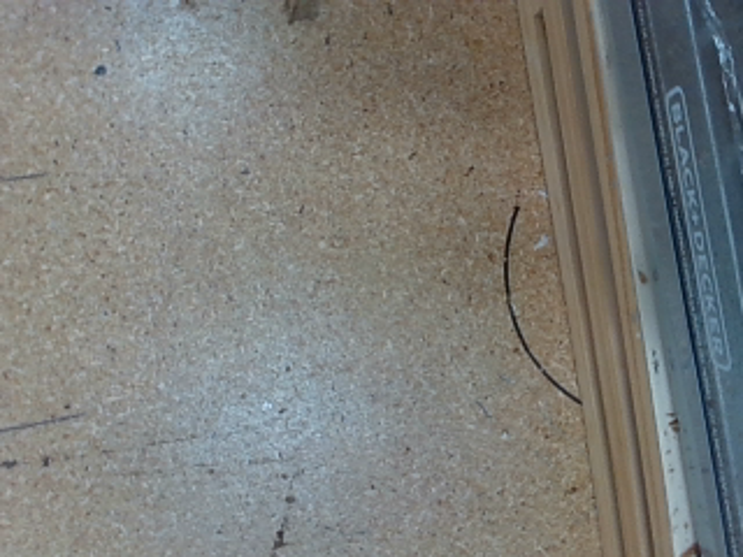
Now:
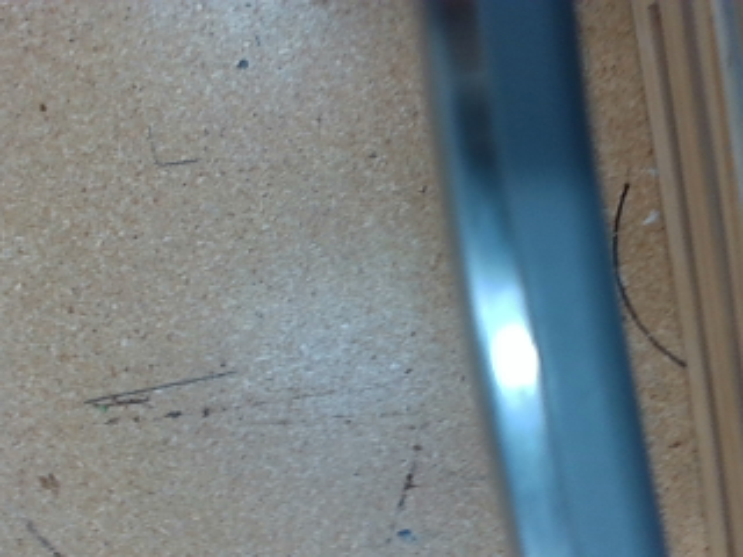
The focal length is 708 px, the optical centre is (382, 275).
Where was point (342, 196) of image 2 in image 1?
[210, 215]
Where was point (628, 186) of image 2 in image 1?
[518, 209]
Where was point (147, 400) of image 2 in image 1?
out of view
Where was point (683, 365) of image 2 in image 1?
[578, 402]
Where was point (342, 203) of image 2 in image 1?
[210, 223]
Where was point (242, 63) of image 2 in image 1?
[100, 70]
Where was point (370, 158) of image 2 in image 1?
[242, 175]
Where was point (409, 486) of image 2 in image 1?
[280, 544]
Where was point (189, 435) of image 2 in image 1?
[25, 488]
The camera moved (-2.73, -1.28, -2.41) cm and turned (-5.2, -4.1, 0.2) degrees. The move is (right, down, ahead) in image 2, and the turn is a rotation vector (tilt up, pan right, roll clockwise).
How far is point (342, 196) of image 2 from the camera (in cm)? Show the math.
In image 1: (210, 215)
Lens distortion: small
Without the rotation = (210, 215) rotated by (5.2, 4.1, -0.2) degrees = (261, 151)
Disparity in x = 261 - 342 = -81 px
Pixels from centre = 261 - 382 = -121 px
Depth = (focal length * move right - pixels from centre * move ahead) / disparity = (708 * (-2.73) - (-121) * (-2.41)) / (-81) = (-1932.84 - 291.61) / (-81) = -2224.45 / (-81) = 27.5 cm
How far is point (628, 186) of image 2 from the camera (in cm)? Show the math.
In image 1: (518, 209)
Lens distortion: small
Without the rotation = (518, 209) rotated by (5.2, 4.1, -0.2) degrees = (573, 141)
Disparity in x = 573 - 628 = -55 px
Pixels from centre = 573 - 382 = 191 px
Depth = (focal length * move right - pixels from centre * move ahead) / disparity = (708 * (-2.73) - 191 * (-2.41)) / (-55) = (-1932.84 - (-460.31)) / (-55) = -1472.53 / (-55) = 26.8 cm
